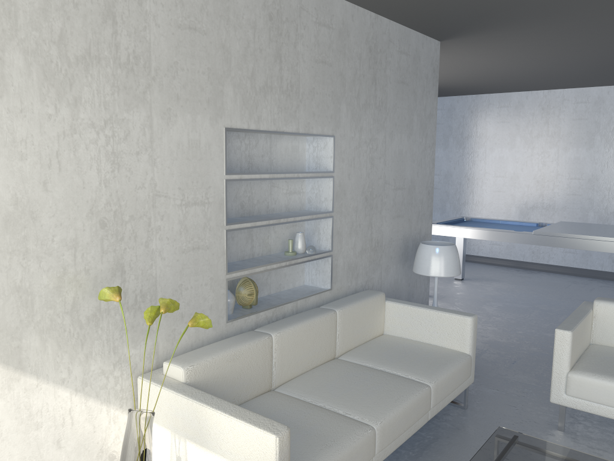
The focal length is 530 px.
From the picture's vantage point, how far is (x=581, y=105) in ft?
22.9

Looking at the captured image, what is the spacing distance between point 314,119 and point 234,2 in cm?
83

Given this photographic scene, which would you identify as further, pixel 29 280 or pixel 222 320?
pixel 222 320

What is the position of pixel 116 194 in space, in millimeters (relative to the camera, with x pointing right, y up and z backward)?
(-776, 147, -2161)

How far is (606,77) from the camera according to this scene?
6.13 metres

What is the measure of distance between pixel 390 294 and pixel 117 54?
8.86ft

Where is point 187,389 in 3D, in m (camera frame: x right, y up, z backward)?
(-0.48, -0.65, -2.15)

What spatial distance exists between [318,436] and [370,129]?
2151 mm

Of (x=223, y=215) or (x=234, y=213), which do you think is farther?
(x=234, y=213)

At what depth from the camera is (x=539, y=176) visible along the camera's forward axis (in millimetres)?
7399

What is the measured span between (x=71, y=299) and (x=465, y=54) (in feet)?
13.7

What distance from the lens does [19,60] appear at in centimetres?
182

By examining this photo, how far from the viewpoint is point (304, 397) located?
260 cm

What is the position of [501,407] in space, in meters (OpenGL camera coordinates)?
(1.22, -1.11, -3.33)

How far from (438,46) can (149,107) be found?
9.59 feet

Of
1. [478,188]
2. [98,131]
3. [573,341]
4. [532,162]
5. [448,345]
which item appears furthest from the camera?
[478,188]

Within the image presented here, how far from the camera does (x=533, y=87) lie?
7043 mm

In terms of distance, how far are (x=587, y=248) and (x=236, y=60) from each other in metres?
3.89

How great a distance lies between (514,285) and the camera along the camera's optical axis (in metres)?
6.63

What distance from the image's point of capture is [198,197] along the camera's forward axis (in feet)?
8.22

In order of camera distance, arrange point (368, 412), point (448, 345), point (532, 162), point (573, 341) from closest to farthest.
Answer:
point (368, 412) < point (573, 341) < point (448, 345) < point (532, 162)

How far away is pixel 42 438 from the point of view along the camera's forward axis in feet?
6.60

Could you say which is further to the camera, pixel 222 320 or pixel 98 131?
pixel 222 320
